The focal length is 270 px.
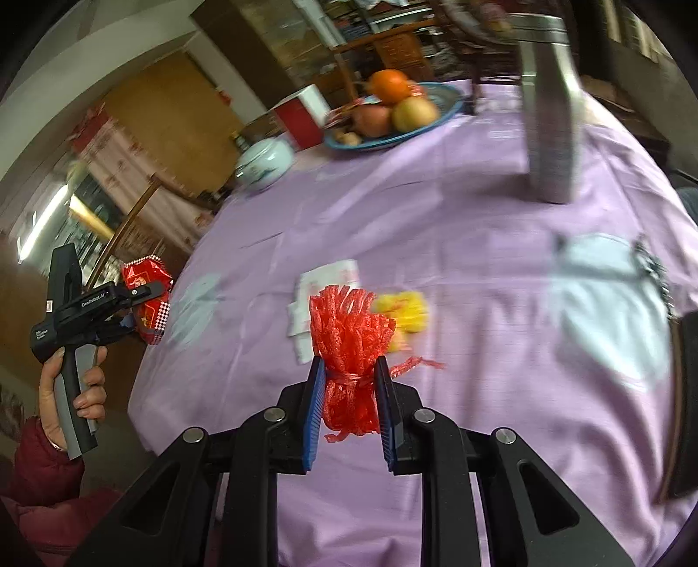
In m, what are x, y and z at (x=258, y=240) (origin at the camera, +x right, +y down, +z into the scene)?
(-0.160, -0.098, 0.442)

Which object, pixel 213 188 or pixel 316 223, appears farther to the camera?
pixel 213 188

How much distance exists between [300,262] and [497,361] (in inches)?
10.51

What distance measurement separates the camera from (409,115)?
0.373 m

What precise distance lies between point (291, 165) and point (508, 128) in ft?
1.512

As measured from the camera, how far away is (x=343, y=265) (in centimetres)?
30.0

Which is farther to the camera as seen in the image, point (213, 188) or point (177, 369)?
point (213, 188)

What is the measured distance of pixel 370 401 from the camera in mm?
113

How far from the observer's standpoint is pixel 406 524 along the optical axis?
0.146 m

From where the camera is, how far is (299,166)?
54.3 centimetres

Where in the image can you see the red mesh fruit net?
(349, 349)

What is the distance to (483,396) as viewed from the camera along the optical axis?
0.176 meters

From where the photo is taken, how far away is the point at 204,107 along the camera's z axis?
1.704 metres

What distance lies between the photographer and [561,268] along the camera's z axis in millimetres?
190

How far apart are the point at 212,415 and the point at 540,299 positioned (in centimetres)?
38.3

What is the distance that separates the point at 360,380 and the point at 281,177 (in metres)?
0.555

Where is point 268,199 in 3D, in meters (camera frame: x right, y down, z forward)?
(-0.173, -0.202, 0.516)

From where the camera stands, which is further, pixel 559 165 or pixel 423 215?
pixel 423 215
